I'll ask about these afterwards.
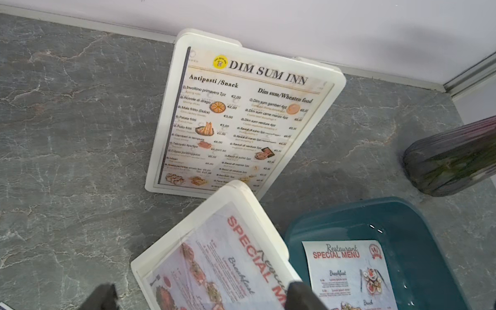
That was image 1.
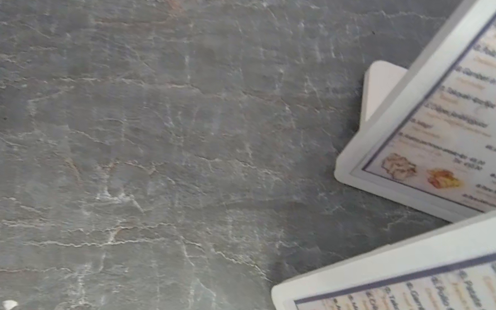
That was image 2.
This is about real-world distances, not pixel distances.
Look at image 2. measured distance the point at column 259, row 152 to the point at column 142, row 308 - 14 cm.
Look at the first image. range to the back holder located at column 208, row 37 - 23 cm.
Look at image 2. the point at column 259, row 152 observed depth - 31 cm.
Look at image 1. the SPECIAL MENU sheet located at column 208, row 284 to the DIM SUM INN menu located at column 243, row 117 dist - 16 cm.
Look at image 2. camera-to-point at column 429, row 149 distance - 28 cm.
